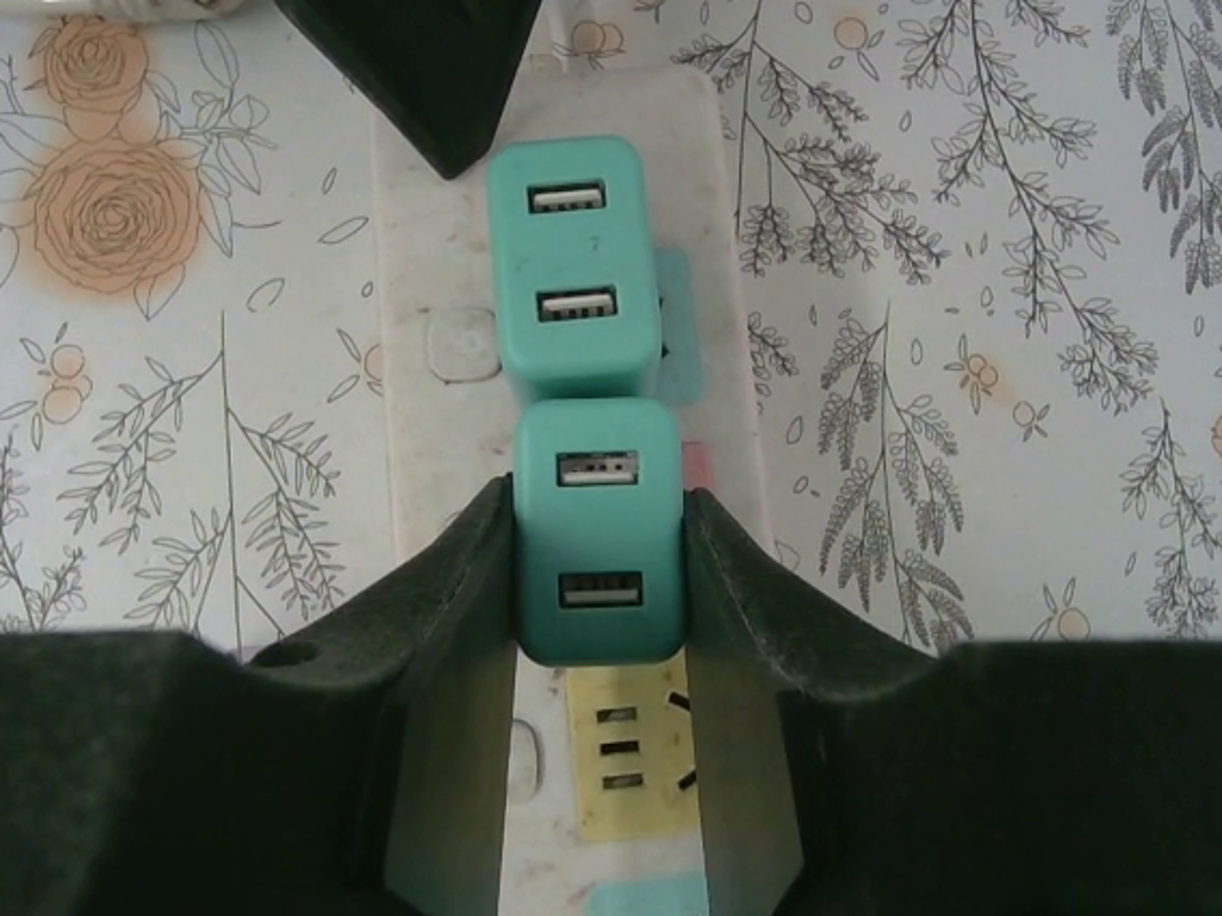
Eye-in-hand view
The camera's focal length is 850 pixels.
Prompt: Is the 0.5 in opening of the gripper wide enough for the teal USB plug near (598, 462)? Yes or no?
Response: no

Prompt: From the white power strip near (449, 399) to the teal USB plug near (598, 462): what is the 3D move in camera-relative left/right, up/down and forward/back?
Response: right by 1.2 in, then down by 0.4 in, then back by 1.8 in

